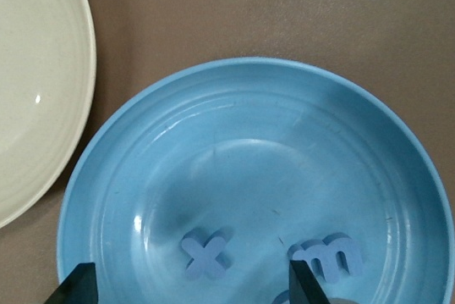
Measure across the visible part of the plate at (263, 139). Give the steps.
Physical size: about 18.8 cm
Edge pixels: (63, 203), (448, 203)
Size in pixels = 448 - 63 = 385 px
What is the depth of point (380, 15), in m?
0.178
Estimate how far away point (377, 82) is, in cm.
18.0
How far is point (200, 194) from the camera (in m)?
0.184
